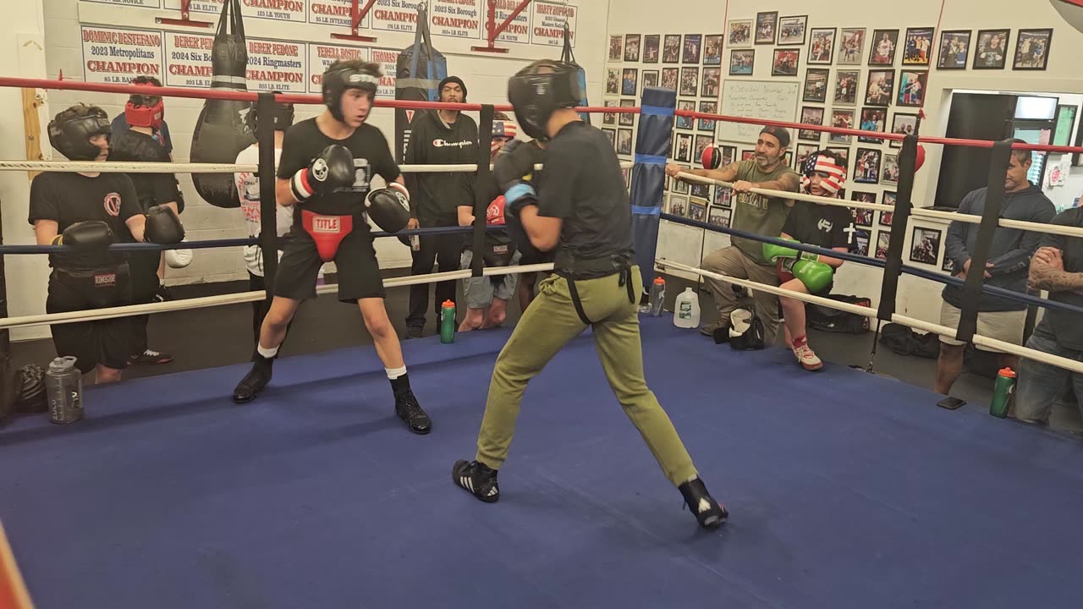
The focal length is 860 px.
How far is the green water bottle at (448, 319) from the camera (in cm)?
411.7
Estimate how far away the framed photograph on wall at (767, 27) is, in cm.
647.3
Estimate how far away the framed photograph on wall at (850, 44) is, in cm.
594.1
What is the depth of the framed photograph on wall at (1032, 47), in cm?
502.0
